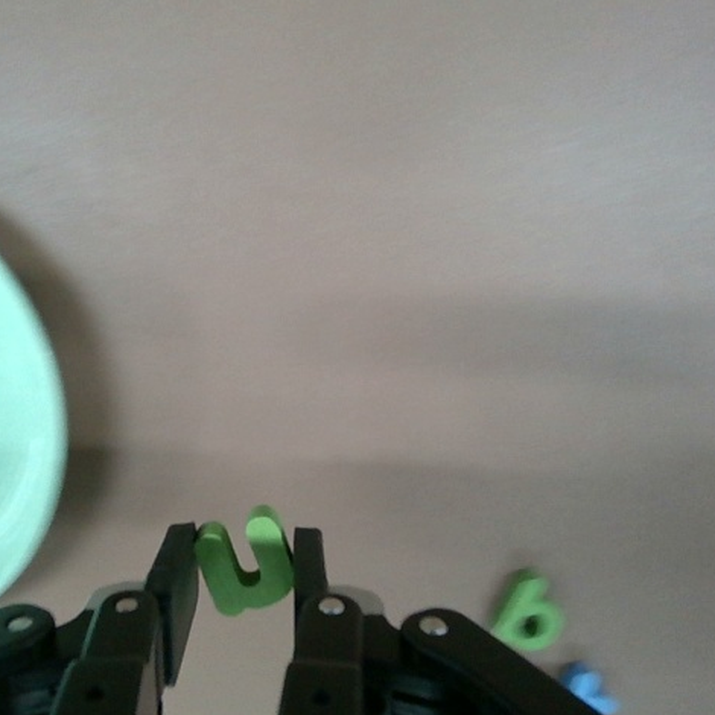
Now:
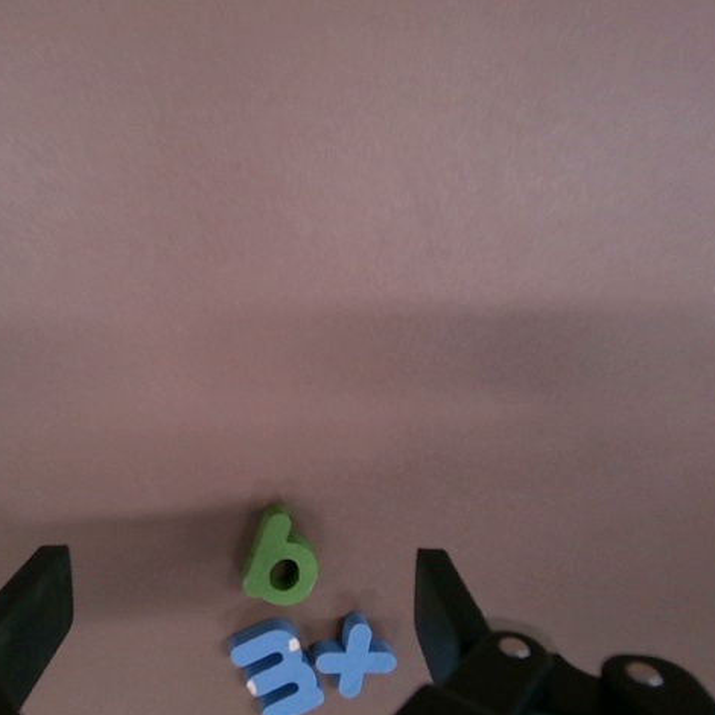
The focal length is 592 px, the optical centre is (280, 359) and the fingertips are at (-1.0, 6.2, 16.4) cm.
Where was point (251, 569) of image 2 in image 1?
[509, 620]
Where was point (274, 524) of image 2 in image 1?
[533, 586]
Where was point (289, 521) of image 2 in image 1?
[548, 584]
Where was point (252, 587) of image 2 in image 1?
[507, 634]
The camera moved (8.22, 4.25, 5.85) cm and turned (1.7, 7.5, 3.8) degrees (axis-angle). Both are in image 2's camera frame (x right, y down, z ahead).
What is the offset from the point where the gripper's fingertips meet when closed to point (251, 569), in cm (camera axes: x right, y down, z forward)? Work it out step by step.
Match in image 1: (509, 620)
Lens distortion: small
Without the rotation = (509, 620) rotated by (-1.7, -7.5, -3.8) degrees = (443, 617)
Parallax in x = 443 - 251 = 192 px
Pixels from centre = 443 - 280 = 163 px
Depth = (focal length · move right - pixels from centre · move ahead) / parallax = (592 · 8.22 - 163 · 5.85) / 192 = (4866.24 - 953.55) / 192 = 3912.69 / 192 = 20.4 cm
Right of the camera = (x - centre x) · depth / focal length = (251 - 280) · 20.4 / 592 = -1.0 cm
Down from the camera = (y - centre y) · depth / focal length = (569 - 359) · 20.4 / 592 = 7.2 cm
Offset = (right, down, depth) - fingertips = (-1.0, 7.2, 20.4) - (-1.0, 6.2, 16.4) = (0.0, 1.0, 4.0) cm
Between the fingers? no
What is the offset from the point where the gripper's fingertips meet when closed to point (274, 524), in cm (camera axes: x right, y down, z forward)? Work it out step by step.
Match in image 1: (533, 586)
Lens distortion: small
Without the rotation = (533, 586) rotated by (-1.7, -7.5, -3.8) degrees = (462, 581)
Parallax in x = 462 - 274 = 188 px
Pixels from centre = 462 - 280 = 182 px
Depth = (focal length · move right - pixels from centre · move ahead) / parallax = (592 · 8.22 - 182 · 5.85) / 188 = (4866.24 - 1064.7) / 188 = 3801.54 / 188 = 20.2 cm
Right of the camera = (x - centre x) · depth / focal length = (274 - 280) · 20.2 / 592 = -0.2 cm
Down from the camera = (y - centre y) · depth / focal length = (524 - 359) · 20.2 / 592 = 5.6 cm
Offset = (right, down, depth) - fingertips = (-0.2, 5.6, 20.2) - (-1.0, 6.2, 16.4) = (0.8, -0.6, 3.8) cm
Between the fingers? no
